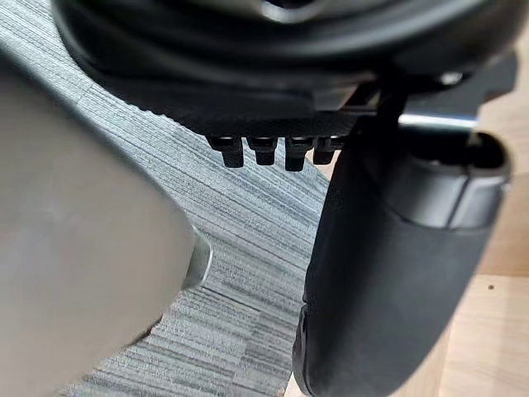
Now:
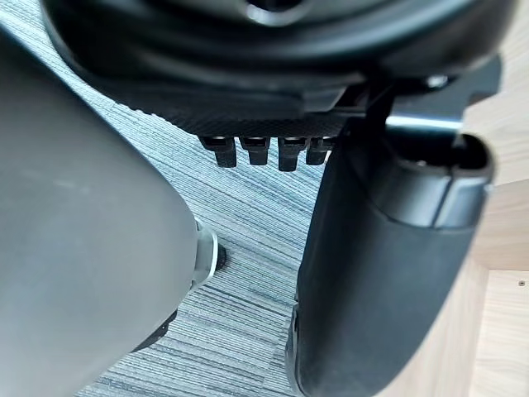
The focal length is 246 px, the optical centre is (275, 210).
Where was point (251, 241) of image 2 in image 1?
[228, 234]
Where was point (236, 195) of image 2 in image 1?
[215, 186]
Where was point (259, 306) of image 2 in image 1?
[233, 300]
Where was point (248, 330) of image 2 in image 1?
[220, 324]
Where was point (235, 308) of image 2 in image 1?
[208, 300]
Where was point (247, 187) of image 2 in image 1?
[227, 179]
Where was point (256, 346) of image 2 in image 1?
[228, 340]
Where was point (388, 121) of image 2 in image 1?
moved
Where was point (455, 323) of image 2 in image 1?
hidden
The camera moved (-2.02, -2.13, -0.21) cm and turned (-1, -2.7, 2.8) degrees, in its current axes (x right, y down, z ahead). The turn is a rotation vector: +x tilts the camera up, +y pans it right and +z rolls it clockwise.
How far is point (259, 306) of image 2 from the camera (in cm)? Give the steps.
In image 1: (233, 300)
Lens distortion: small
Without the rotation = (233, 300) rotated by (1, 2.7, -2.8) degrees = (249, 296)
Parallax in x = 249 - 259 = -10 px
Pixels from centre = 249 - 275 = -26 px
Depth = (focal length · move right - pixels from centre · move ahead) / parallax = (246 · (-2.02) - (-26) · (-0.21)) / (-10) = (-496.92 - 5.46) / (-10) = -502.38 / (-10) = 50.2 cm
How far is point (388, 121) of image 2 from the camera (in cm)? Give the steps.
In image 1: it moved, so can't triangulate
Depth ≈ 4.6 cm
